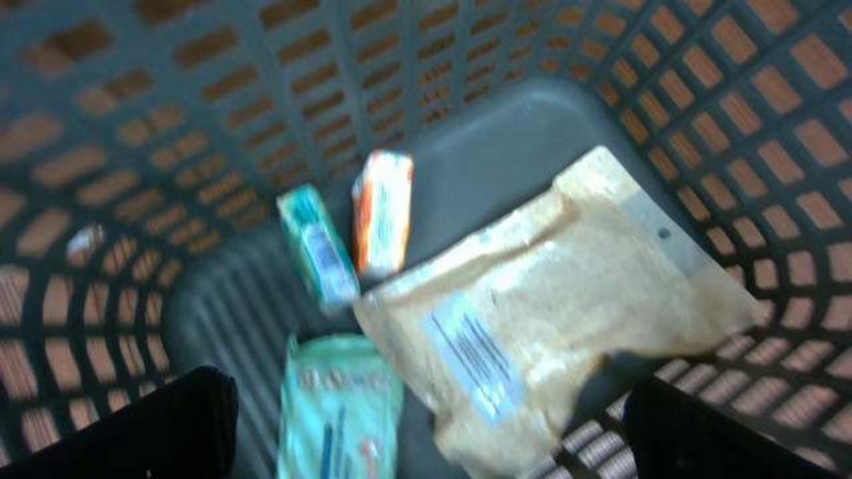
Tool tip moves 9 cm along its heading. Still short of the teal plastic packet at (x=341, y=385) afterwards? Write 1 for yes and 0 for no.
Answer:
1
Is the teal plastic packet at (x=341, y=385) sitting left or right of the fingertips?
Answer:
left
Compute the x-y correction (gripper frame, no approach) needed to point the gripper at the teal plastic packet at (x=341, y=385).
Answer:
left 5.5 cm; down 13.2 cm
